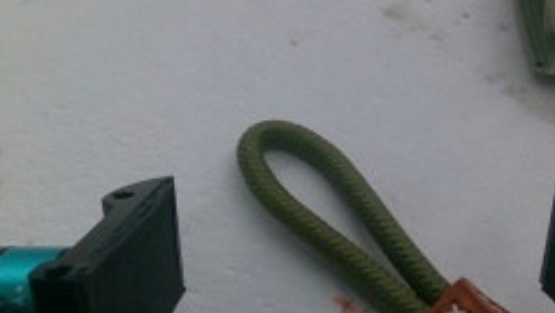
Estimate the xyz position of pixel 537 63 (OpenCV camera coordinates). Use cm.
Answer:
(8.4, -3.0, 15.9)

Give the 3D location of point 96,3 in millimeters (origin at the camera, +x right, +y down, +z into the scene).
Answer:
(-61, -52, 183)

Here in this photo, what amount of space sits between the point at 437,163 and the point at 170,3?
4.22 inches

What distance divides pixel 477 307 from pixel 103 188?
98 millimetres

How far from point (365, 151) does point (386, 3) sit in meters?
0.07

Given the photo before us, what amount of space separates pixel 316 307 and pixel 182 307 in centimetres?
3.2

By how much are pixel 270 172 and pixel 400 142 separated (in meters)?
0.04

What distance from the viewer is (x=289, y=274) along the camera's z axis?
121 mm

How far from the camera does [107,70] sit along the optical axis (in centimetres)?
16.3

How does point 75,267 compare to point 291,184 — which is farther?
point 291,184

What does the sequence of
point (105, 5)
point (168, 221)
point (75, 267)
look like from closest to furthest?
point (75, 267) < point (168, 221) < point (105, 5)

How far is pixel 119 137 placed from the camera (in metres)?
0.15

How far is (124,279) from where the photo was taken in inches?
2.96

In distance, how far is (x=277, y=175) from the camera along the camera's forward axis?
0.14 m

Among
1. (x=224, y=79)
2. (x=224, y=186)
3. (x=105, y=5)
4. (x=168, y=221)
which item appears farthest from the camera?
(x=105, y=5)

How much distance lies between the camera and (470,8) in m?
0.18

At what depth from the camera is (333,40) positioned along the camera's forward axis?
0.17m

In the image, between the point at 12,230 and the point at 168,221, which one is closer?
the point at 168,221

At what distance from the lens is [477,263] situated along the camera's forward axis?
0.12m

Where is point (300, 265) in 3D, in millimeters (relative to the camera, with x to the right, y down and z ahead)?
(6, 27, 123)

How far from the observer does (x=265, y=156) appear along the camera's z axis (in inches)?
5.63

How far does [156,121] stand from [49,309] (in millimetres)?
90

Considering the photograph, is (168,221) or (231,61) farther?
(231,61)
